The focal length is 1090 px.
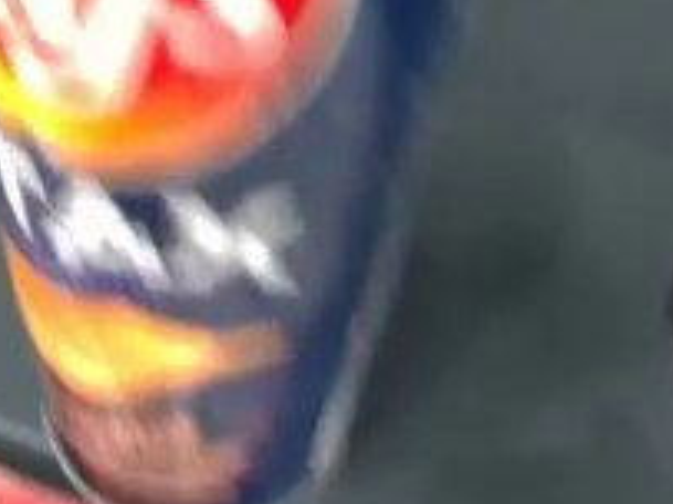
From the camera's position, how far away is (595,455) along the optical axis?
9.72 inches

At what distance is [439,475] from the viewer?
0.238 meters

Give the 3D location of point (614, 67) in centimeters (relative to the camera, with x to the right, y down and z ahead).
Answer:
(7.2, -4.8, 31.0)

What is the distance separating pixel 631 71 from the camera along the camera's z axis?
1.016 ft

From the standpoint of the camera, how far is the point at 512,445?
24.5cm

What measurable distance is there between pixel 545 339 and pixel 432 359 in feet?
0.089

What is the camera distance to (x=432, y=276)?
26.5 cm

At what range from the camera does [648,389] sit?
258 millimetres

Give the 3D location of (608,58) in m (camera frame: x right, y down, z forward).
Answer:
(0.071, -0.051, 0.311)

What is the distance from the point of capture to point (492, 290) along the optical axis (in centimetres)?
26.6

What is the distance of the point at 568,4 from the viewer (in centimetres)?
31.9

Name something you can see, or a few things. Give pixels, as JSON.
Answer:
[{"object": "can", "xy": [183, 121]}]
